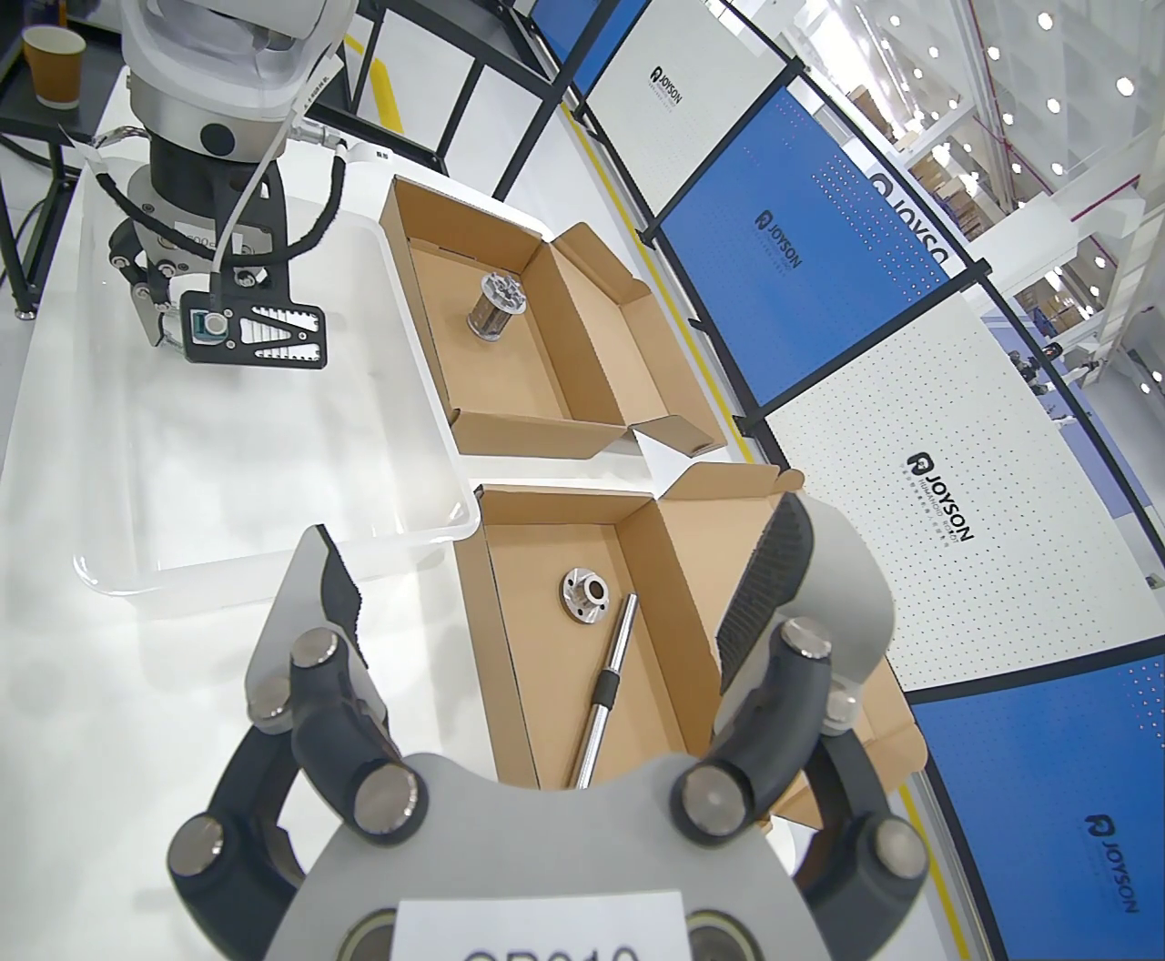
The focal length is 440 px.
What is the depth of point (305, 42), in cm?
20.7
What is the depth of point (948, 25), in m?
2.63
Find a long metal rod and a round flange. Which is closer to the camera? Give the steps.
Long metal rod: pixel (603, 689), depth ≈ 37.1 cm
Round flange: pixel (584, 598), depth ≈ 41.3 cm
Depths: 37.1 < 41.3
Answer: long metal rod
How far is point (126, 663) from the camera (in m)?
0.23
